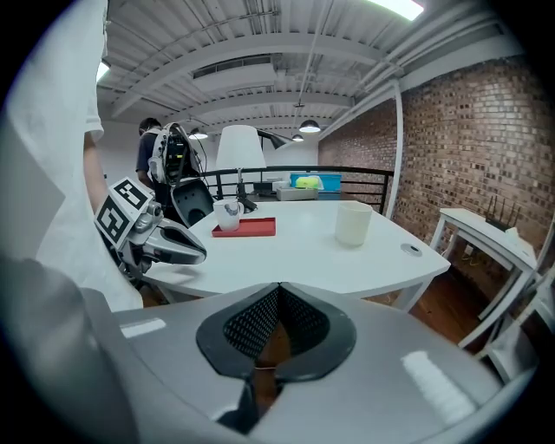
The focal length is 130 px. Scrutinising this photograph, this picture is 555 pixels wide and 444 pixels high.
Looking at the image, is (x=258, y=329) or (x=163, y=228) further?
(x=163, y=228)

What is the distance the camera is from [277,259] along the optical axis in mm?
280

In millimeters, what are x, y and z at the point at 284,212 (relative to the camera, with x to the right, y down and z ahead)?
(25, -30, 574)

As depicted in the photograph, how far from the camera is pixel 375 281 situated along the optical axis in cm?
19.9

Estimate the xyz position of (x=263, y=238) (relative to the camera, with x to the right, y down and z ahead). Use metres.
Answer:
(-0.045, 0.057, 0.365)

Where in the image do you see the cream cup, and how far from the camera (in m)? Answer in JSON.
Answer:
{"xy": [354, 223], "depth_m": 0.289}

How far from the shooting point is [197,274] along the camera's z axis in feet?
0.76

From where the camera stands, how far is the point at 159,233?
17.9cm

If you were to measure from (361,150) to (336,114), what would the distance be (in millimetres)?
2251

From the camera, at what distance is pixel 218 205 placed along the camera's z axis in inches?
14.01

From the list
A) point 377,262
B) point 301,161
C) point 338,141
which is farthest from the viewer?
point 301,161

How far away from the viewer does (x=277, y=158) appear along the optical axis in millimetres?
5379

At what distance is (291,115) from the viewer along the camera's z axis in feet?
13.68

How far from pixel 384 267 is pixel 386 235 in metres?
0.17

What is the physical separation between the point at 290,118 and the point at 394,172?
14.077 ft

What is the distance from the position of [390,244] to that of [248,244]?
0.40 meters

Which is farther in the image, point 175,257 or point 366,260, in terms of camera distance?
point 366,260

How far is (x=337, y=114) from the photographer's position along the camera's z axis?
3.65m
